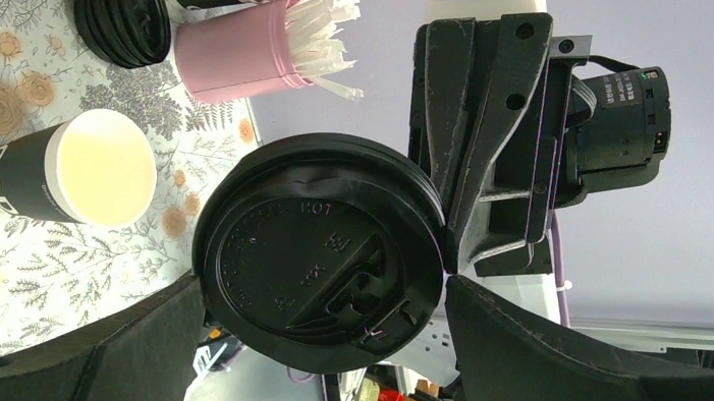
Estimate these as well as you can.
[INFO] the black lid @ (x=317, y=256) - width: 3.1 inches
[INFO] range to the black lid @ (x=317, y=256): 5.5 inches
[INFO] Euclidean distance the smooth pink cup @ (x=233, y=56) to the black lid @ (x=317, y=256): 17.8 inches
